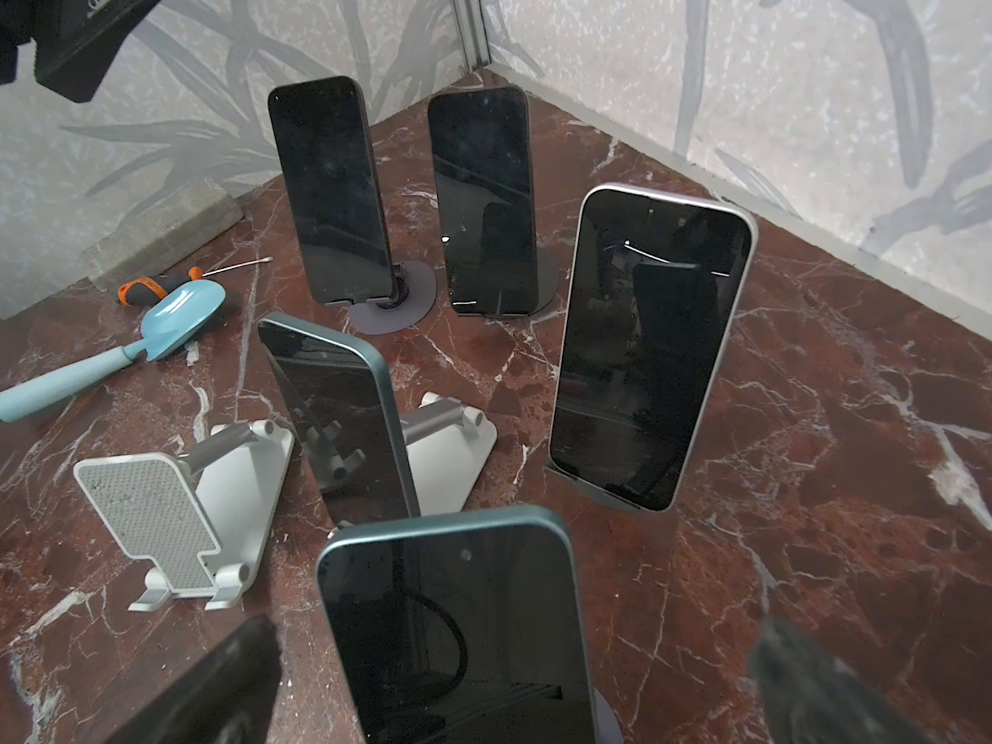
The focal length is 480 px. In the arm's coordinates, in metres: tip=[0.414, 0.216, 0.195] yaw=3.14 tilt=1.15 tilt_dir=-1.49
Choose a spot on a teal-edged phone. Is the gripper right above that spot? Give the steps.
Teal-edged phone: pixel (459, 643)
Going straight down, the gripper lands at: (537, 679)
Offset right in the picture ≈ -0.020 m
Offset up in the picture ≈ 0.008 m
Picture right, in the arm's axes = (cos(yaw), sin(yaw)) = (cos(3.14), sin(3.14)) = (-1.000, 0.002)
Picture up, in the arm's axes = (-sin(yaw), cos(yaw)) = (-0.002, -1.000)
Move = offset right · picture right + offset up · picture up = -0.020 · (-1.000, 0.002) + 0.008 · (-0.002, -1.000) = (0.020, -0.008) m
Goal = tip + move = (0.414, 0.216) + (0.020, -0.008) = (0.434, 0.208) m
Distance to move = √(0.020² + (-0.008)²) = 0.022 m
Lined up (within 0.02 m)? 0.022 ≥ 0.02, so no
